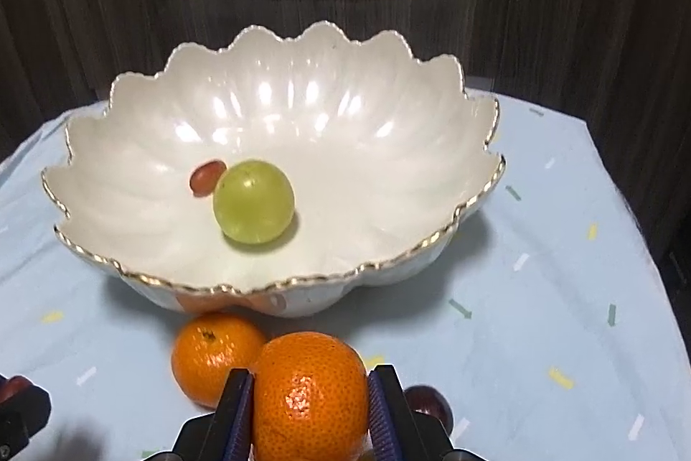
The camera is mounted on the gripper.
- check: width of the green grape < 6.4 centimetres? Write 1 for yes and 0 for no.
- 1
- Estimate, in the real 3D scene, the distance from the green grape at (x=254, y=205) to the blue cloth at (x=541, y=324). Round it. Say it as you would aloud.
- seventeen centimetres
- Could you estimate how far the blue cloth is from the camera? Round it. Say it as you would aloud.
- twenty-two centimetres
